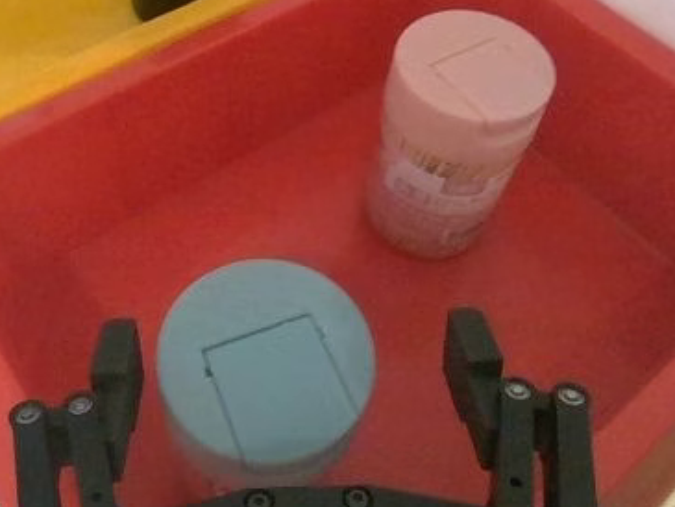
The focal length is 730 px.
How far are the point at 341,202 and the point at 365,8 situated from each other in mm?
76

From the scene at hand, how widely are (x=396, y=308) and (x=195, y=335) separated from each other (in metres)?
0.117

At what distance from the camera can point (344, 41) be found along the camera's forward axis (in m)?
0.281

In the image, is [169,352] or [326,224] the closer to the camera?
[169,352]

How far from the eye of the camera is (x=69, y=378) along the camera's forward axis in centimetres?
23.9

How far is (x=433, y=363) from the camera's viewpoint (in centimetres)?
25.8

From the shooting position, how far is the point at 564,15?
0.266m

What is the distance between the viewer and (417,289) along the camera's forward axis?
271 mm

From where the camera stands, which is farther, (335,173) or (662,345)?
(335,173)

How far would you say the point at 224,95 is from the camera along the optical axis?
0.836ft

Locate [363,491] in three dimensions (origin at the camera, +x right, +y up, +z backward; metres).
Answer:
(0.004, -0.036, -0.115)

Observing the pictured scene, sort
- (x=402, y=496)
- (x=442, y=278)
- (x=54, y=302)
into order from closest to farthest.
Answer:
(x=402, y=496)
(x=54, y=302)
(x=442, y=278)

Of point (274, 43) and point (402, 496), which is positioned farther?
point (274, 43)

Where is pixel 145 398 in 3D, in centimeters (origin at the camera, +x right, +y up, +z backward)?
(-6.3, -4.7, -23.8)

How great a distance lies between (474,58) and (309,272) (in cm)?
9.4

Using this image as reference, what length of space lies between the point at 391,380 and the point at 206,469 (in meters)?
0.102

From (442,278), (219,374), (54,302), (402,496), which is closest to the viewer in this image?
(402,496)

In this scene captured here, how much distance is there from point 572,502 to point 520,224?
0.168 metres

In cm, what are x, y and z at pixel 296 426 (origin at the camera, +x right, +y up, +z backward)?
(-0.9, -3.6, -15.7)

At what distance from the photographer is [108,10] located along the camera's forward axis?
0.328m

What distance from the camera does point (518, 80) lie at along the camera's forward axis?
221 millimetres

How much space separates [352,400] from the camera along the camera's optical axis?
0.529ft
